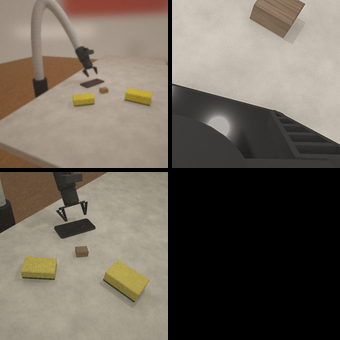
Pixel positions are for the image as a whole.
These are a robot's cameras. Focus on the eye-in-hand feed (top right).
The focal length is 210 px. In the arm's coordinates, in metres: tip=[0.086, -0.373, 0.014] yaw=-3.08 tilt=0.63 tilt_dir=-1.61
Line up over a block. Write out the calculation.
Block: at (276, 14)
Spot straight below the gripper: (195, 126)
Gap right in the picture ≈ 0.066 m
Gap up in the picture ≈ 0.098 m
Picture right, in the arm's axes = (cos(yaw), sin(yaw)) = (cos(-3.08), sin(-3.08)) = (-0.998, -0.062)
Picture up, in the arm's axes = (-sin(yaw), cos(yaw)) = (0.062, -0.998)
Move = gap right * picture right + gap up * picture up = 0.066 * (-0.998, -0.062) + 0.098 * (0.062, -0.998) = (-0.060, -0.102) m
Target = tip + move = (0.086, -0.373) + (-0.060, -0.102) = (0.026, -0.475) m
Distance to move = sqrt((-0.060)^2 + (-0.102)^2) = 0.118 m
Lined up before moving (within 0.02 m)? 0.118 >= 0.02, so no
